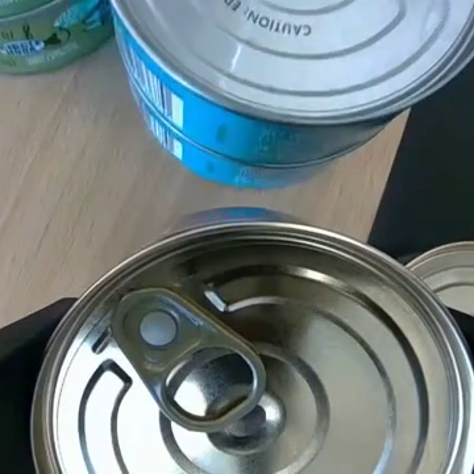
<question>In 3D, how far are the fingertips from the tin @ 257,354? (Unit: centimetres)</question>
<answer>3.2 cm</answer>
